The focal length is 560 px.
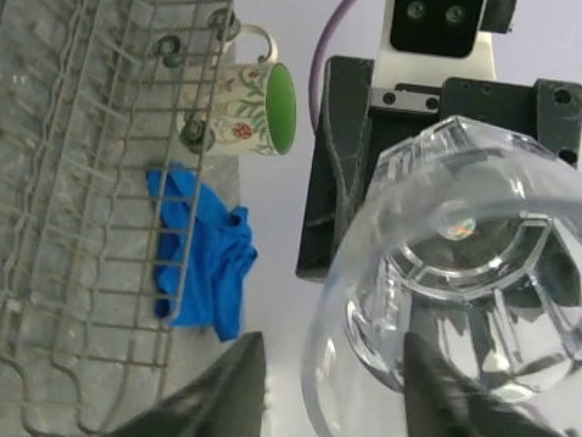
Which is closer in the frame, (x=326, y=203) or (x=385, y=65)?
(x=326, y=203)

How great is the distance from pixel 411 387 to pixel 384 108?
0.171 metres

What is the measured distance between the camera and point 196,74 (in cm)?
59.8

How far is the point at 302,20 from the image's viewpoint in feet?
2.654

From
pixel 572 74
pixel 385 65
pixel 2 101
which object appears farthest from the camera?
pixel 572 74

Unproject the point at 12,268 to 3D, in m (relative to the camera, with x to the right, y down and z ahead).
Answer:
(-0.205, 0.037, 0.429)

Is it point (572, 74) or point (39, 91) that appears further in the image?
point (572, 74)

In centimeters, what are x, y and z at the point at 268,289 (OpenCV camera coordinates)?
(-3.5, 11.3, 88.9)

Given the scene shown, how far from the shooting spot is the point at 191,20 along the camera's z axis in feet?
2.199

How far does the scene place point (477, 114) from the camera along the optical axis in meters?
0.248

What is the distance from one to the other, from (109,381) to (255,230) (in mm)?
377

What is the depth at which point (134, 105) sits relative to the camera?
57.4 centimetres

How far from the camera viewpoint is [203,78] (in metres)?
0.601

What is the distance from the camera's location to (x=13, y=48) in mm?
433

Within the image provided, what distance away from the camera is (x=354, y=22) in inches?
30.99

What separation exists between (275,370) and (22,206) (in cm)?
57.3

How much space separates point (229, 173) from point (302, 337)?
0.292 m

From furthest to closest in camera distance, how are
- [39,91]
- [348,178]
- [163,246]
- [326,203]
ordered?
[163,246], [39,91], [326,203], [348,178]

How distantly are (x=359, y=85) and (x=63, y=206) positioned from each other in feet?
1.066

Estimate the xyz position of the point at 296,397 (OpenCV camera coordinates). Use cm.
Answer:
(1.0, 29.8, 91.8)

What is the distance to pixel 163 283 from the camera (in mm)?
615

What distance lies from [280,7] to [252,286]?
41.4cm

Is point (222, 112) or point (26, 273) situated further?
point (222, 112)
